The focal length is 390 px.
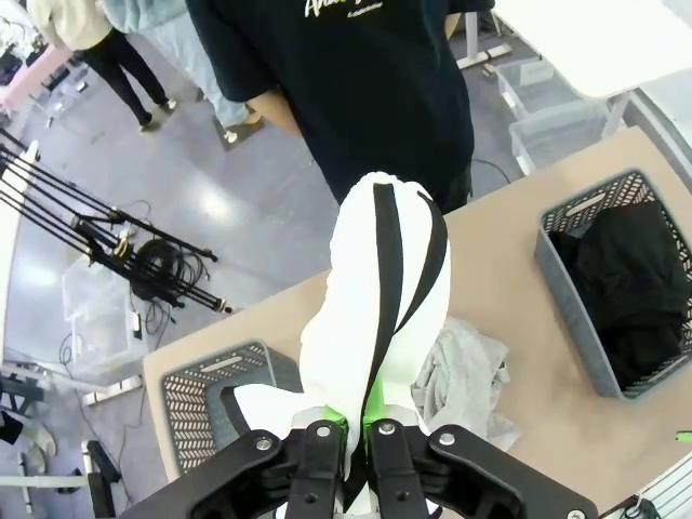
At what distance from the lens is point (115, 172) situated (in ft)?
8.231

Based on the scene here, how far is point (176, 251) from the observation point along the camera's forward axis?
2.020 meters

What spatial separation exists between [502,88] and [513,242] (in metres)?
1.399

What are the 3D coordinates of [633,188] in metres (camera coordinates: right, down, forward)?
(0.480, -0.120, 0.516)

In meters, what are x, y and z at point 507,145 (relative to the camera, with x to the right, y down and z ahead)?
(0.773, -0.546, 1.684)

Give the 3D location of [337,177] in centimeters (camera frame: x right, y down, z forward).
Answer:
(-1.3, -16.3, 75.5)

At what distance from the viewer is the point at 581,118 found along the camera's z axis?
1.532 m

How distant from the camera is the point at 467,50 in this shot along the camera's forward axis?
194.3 cm

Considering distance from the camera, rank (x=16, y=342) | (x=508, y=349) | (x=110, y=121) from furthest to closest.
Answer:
1. (x=110, y=121)
2. (x=16, y=342)
3. (x=508, y=349)

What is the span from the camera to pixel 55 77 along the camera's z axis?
10.234 ft

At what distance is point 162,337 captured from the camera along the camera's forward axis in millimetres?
1867

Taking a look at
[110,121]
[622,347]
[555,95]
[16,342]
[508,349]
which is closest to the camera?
[622,347]

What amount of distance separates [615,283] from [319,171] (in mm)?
1643

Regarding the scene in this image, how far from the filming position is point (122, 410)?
178.4 cm

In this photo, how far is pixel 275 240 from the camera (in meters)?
1.871

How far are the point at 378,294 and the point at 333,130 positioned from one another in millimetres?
551

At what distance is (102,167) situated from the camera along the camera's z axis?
8.516 feet

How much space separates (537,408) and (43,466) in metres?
2.889

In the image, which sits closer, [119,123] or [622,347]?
[622,347]

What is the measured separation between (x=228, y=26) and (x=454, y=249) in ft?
1.662

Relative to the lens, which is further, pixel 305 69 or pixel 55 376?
pixel 55 376

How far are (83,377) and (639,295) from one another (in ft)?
8.283

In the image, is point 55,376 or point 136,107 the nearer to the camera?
point 55,376
